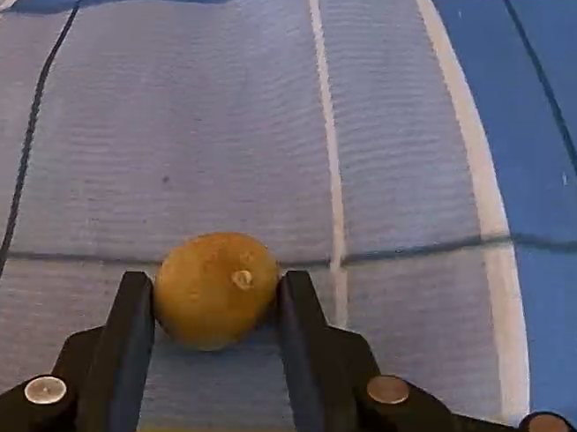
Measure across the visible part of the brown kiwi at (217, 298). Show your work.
True size ≈ 2.5 cm
Endpoints: (217, 233), (217, 348)
Size in the image = 348 − 233 = 115 px
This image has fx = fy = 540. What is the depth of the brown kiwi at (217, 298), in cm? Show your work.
Distance = focal length × true size ÷ size in the image = 540 × 2.5 ÷ 115 = 11.7 cm
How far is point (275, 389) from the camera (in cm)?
10.9
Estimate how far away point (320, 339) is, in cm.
9.1
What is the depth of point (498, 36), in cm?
16.4
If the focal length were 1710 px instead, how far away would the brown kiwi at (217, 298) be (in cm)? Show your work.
Distance = focal length × true size ÷ size in the image = 1710 × 2.5 ÷ 115 = 37.2 cm
